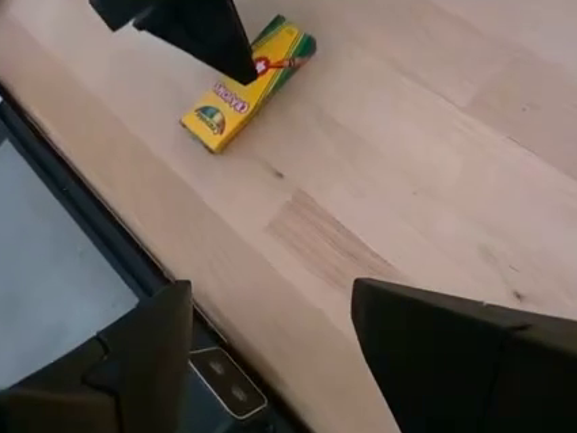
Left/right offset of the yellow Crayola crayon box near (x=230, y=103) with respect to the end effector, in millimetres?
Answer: It comes to 16 mm to the left.
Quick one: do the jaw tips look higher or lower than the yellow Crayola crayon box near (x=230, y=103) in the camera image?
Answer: The jaw tips are lower in the camera image.
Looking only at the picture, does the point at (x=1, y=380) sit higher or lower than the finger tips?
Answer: The point at (x=1, y=380) is lower in the picture.
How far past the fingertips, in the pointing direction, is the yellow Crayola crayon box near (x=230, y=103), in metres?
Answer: About 0.208 m along the axis.
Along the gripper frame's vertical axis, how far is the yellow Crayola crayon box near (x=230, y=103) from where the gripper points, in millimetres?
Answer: It's 28 mm up in the gripper's frame.
